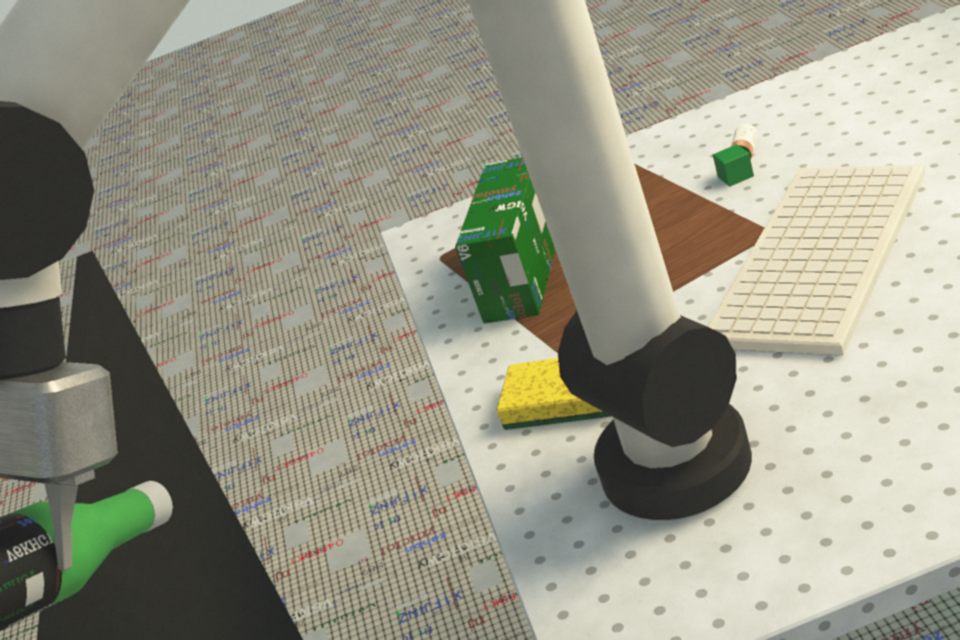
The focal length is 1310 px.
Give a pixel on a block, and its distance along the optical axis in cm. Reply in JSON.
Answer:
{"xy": [733, 165], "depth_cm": 141.1}

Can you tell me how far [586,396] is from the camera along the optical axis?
1.018 metres

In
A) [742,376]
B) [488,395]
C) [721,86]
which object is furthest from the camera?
[721,86]

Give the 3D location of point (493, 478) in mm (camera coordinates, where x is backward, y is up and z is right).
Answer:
(-1131, -137, 12)

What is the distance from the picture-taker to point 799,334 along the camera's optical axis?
1.141 metres

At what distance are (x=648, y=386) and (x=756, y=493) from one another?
145mm

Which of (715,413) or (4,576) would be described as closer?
(4,576)

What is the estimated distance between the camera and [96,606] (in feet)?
3.461

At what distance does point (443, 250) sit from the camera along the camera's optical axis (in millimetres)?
1505

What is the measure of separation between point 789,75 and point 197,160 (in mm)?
3201

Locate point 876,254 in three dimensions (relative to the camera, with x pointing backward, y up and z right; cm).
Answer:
(-120.8, 6.1, 36.7)

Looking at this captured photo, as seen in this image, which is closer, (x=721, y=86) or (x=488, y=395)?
(x=488, y=395)

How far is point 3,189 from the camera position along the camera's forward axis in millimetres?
687

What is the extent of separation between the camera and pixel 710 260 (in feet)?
4.304

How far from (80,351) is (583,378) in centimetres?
58.2

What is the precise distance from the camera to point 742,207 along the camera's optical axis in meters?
1.379

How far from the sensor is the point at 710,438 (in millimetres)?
1032

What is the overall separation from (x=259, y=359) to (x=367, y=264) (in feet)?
1.389

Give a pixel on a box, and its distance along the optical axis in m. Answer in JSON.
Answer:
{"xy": [506, 244], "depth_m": 1.283}
